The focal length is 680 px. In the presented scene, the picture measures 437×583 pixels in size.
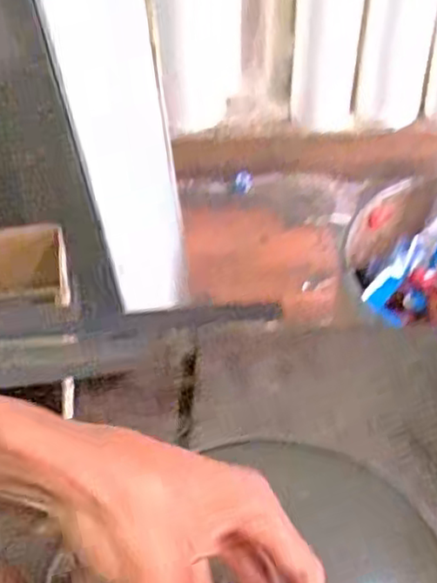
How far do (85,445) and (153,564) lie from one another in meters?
0.051

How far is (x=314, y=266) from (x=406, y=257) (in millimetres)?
798

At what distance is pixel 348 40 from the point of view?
1921 millimetres

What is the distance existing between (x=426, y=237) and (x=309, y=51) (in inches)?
39.21

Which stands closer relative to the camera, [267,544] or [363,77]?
[267,544]

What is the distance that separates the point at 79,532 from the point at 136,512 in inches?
0.85

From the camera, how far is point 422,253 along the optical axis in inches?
44.75

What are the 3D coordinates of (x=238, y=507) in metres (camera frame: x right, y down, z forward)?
(0.008, 0.088, 0.269)

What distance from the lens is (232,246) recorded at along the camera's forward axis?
1.952 meters

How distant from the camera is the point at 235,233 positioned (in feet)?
6.412

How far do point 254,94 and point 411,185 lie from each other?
1069 mm

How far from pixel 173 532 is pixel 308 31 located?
1.857 meters

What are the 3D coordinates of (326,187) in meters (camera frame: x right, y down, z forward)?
(0.296, -0.277, 1.922)

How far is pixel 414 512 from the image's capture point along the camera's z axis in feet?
1.504

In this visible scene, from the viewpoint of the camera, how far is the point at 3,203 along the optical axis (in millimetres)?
815

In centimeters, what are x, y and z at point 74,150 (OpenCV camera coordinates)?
(-15.6, -14.9, 76.9)

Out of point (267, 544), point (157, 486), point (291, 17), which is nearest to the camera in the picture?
point (157, 486)

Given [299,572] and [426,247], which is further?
[426,247]

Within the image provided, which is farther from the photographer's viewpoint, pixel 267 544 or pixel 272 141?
pixel 272 141

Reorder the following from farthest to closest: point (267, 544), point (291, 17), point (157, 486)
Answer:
1. point (291, 17)
2. point (267, 544)
3. point (157, 486)

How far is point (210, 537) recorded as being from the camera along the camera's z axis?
26.8 cm

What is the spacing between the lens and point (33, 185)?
801mm

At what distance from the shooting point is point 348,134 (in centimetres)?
193.5
